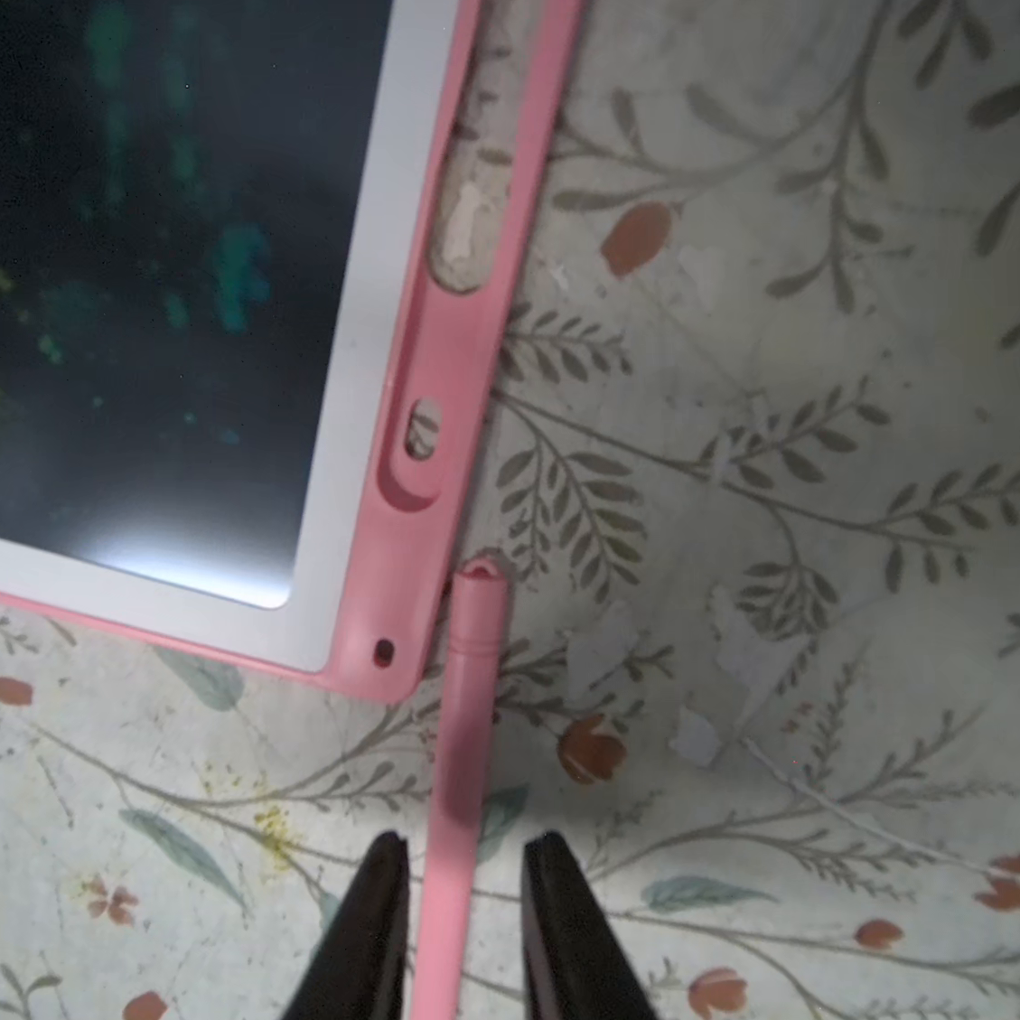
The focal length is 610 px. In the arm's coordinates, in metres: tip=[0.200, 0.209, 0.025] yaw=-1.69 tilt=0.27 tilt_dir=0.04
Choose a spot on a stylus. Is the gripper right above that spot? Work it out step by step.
Stylus: at (464, 703)
Where the gripper would land: (481, 823)
Gap right in the picture ≈ -0.002 m
Gap up in the picture ≈ 0.021 m
Picture right, in the arm's axes = (cos(yaw), sin(yaw)) = (cos(-1.69), sin(-1.69)) = (-0.119, -0.993)
Picture up, in the arm's axes = (-sin(yaw), cos(yaw)) = (0.993, -0.119)
Move = gap right × picture right + gap up × picture up = -0.002 × (-0.119, -0.993) + 0.021 × (0.993, -0.119) = (0.021, -0.001) m
New position = tip + move = (0.200, 0.209) + (0.021, -0.001) = (0.221, 0.208) m
Length of the move = √(0.021² + (-0.001)²) = 0.021 m
Lined up (within 0.02 m)? 0.021 ≥ 0.02, so no
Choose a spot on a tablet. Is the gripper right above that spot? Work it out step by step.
Tablet: at (452, 354)
Where the gripper would land: (481, 823)
Gap right in the picture ≈ -0.005 m
Gap up in the picture ≈ 0.073 m
Picture right, in the arm's axes = (cos(yaw), sin(yaw)) = (cos(-1.69), sin(-1.69)) = (-0.119, -0.993)
Picture up, in the arm's axes = (-sin(yaw), cos(yaw)) = (0.993, -0.119)
Move = gap right × picture right + gap up × picture up = -0.005 × (-0.119, -0.993) + 0.073 × (0.993, -0.119) = (0.073, -0.004) m
New position = tip + move = (0.200, 0.209) + (0.073, -0.004) = (0.273, 0.205) m
Length of the move = √(0.073² + (-0.004)²) = 0.073 m
Lined up (within 0.02 m)? 0.073 ≥ 0.02, so no
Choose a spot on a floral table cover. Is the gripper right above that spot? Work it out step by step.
Floral table cover: at (948, 789)
Where the gripper would land: (481, 823)
Gap right in the picture ≈ 0.083 m
Gap up in the picture ≈ 0.004 m
Picture right, in the arm's axes = (cos(yaw), sin(yaw)) = (cos(-1.69), sin(-1.69)) = (-0.119, -0.993)
Picture up, in the arm's axes = (-sin(yaw), cos(yaw)) = (0.993, -0.119)
Move = gap right × picture right + gap up × picture up = 0.083 × (-0.119, -0.993) + 0.004 × (0.993, -0.119) = (-0.006, -0.083) m
New position = tip + move = (0.200, 0.209) + (-0.006, -0.083) = (0.194, 0.126) m
Length of the move = √((-0.006)² + (-0.083)²) = 0.083 m
Lined up (within 0.02 m)? 0.083 ≥ 0.02, so no
